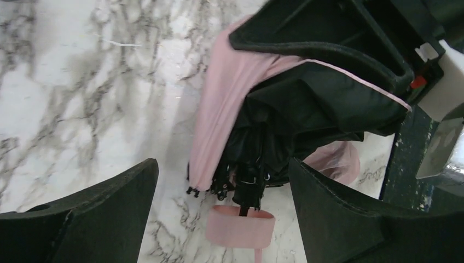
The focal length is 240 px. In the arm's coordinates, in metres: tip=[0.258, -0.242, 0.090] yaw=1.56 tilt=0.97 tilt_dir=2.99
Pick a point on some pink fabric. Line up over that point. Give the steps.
Pink fabric: pixel (239, 68)
Spot straight below the gripper: (217, 163)
Error right in the image ≈ 0.014 m
Error up in the image ≈ 0.067 m
Image right, in the arm's axes = (cos(yaw), sin(yaw)) = (cos(1.56), sin(1.56)) = (0.011, 1.000)
Image up, in the arm's axes = (-sin(yaw), cos(yaw)) = (-1.000, 0.011)
Move = error right · image right + error up · image up = 0.014 · (0.011, 1.000) + 0.067 · (-1.000, 0.011) = (-0.067, 0.015) m
Target = tip + move = (0.258, -0.242) + (-0.067, 0.015) = (0.191, -0.227) m
Distance to move = √((-0.067)² + 0.015²) = 0.069 m
Lined up before moving (within 0.02 m)? 0.069 ≥ 0.02, so no
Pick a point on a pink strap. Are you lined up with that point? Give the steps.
Pink strap: pixel (234, 231)
Spot straight below the gripper: (217, 163)
Error right in the image ≈ 0.014 m
Error up in the image ≈ -0.052 m
Image right, in the arm's axes = (cos(yaw), sin(yaw)) = (cos(1.56), sin(1.56)) = (0.011, 1.000)
Image up, in the arm's axes = (-sin(yaw), cos(yaw)) = (-1.000, 0.011)
Move = error right · image right + error up · image up = 0.014 · (0.011, 1.000) + (-0.052) · (-1.000, 0.011) = (0.052, 0.013) m
Target = tip + move = (0.258, -0.242) + (0.052, 0.013) = (0.310, -0.229) m
Distance to move = √(0.052² + 0.013²) = 0.054 m
Lined up (within 0.02 m)? 0.054 ≥ 0.02, so no
